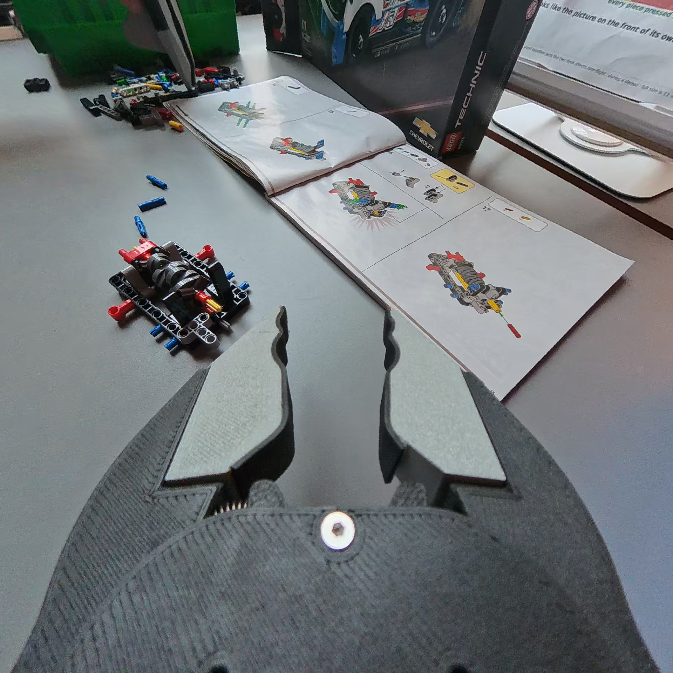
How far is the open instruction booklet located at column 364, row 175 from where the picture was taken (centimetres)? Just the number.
30.1

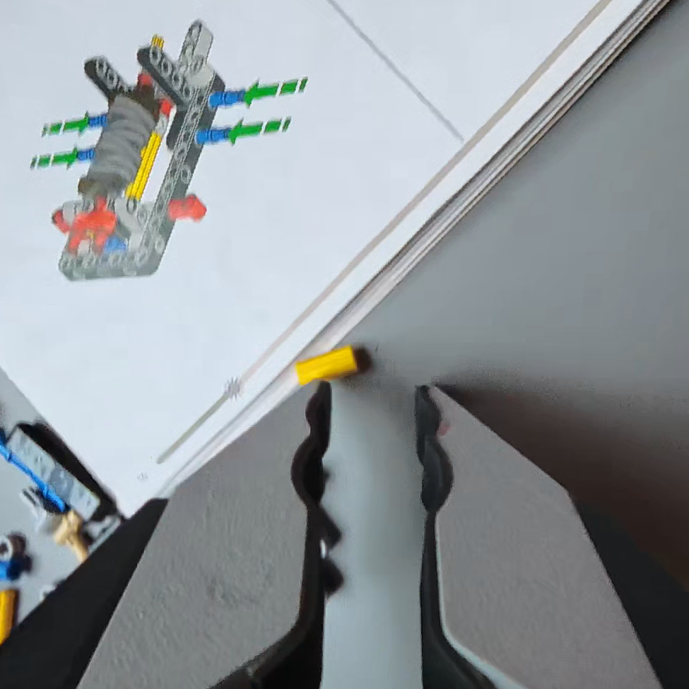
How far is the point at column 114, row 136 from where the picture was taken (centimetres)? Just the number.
18.0

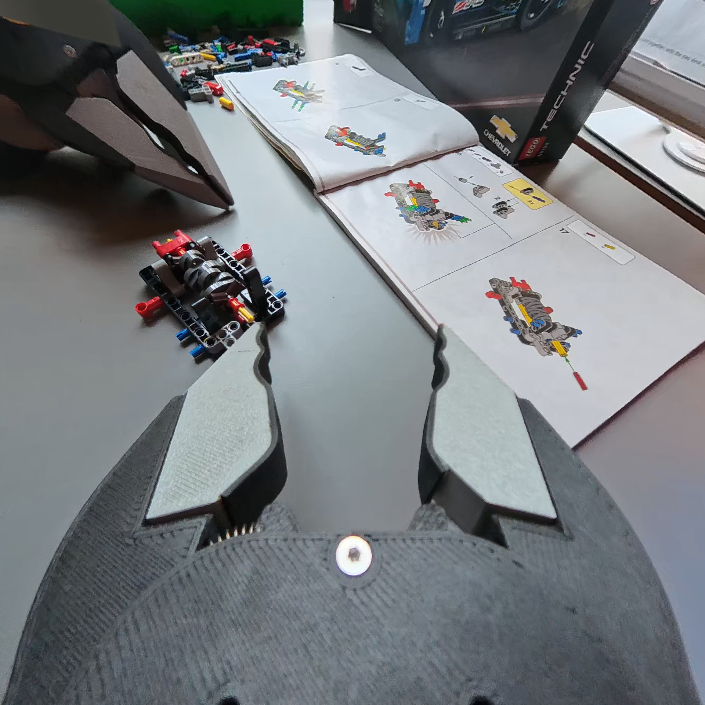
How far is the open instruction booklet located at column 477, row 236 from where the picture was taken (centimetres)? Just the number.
24.4

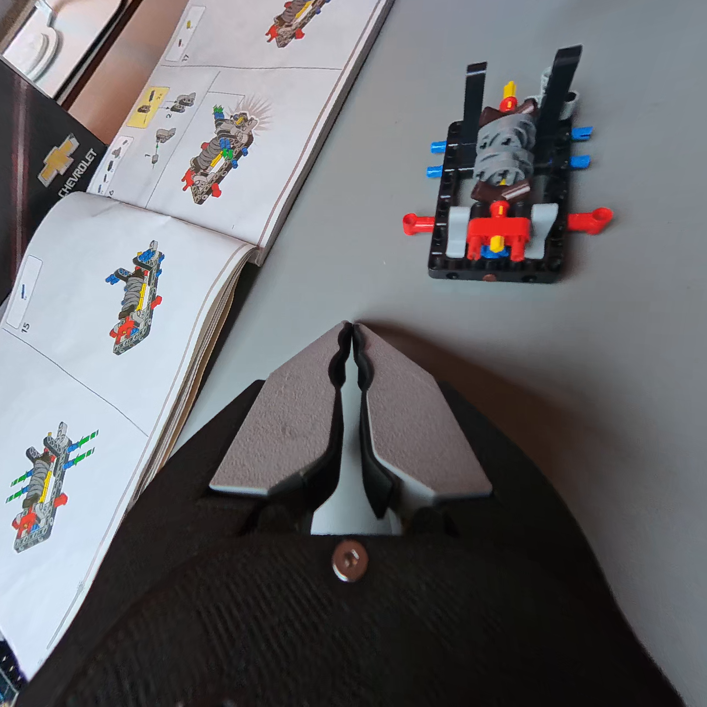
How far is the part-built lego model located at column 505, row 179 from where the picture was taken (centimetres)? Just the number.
12.3

